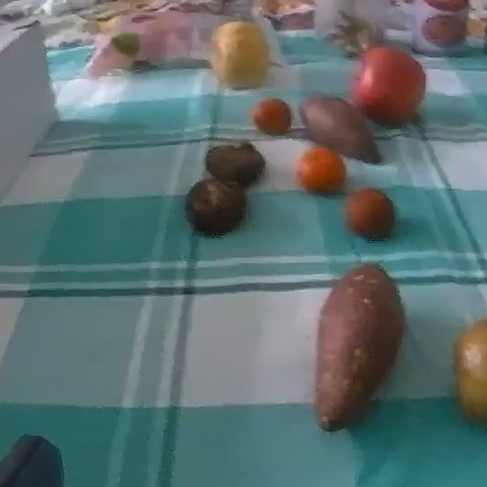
Is the width of the larger sweet potato at pixel (363, 318) shorter than 8.4 cm? yes
Which is it for the larger sweet potato at pixel (363, 318) to reach the smaller sweet potato at pixel (337, 126): farther from the camera, or closer to it? farther
To move the apple at pixel (387, 85) onto the spot where the larger sweet potato at pixel (363, 318) is, which way and how far in camera left/right, up/down and forward/back? (in cm) No need to be exact. left by 5 cm, then down by 17 cm, then back by 18 cm
In the camera image, is the smaller sweet potato at pixel (337, 126) up or down from the larger sweet potato at pixel (363, 318)? up
